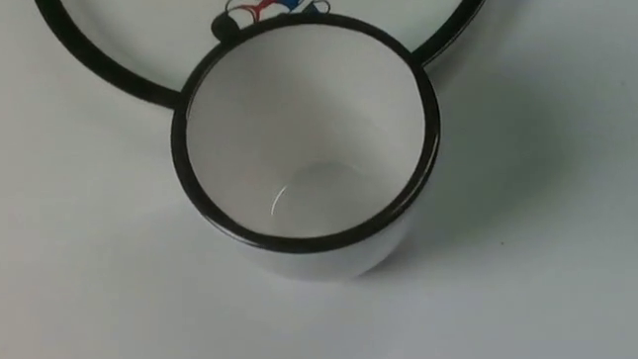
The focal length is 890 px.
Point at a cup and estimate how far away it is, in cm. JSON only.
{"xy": [305, 122], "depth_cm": 30.5}
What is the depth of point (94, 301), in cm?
31.1
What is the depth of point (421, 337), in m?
0.310
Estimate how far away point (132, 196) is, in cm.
32.8
